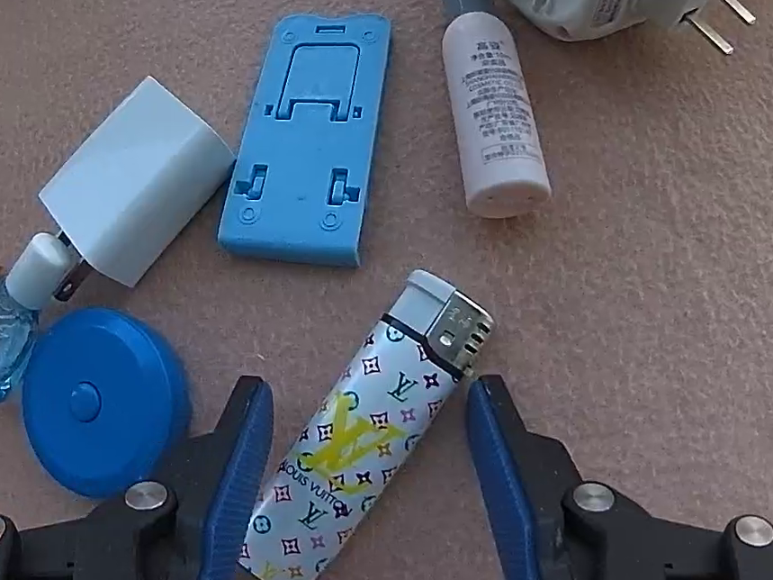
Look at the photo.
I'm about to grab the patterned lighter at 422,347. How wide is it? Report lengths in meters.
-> 0.022 meters
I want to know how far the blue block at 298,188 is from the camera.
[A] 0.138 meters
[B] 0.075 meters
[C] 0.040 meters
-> [A]
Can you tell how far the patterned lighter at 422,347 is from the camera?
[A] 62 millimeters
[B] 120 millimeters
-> [B]
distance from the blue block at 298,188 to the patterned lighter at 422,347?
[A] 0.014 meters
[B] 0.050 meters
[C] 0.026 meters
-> [B]
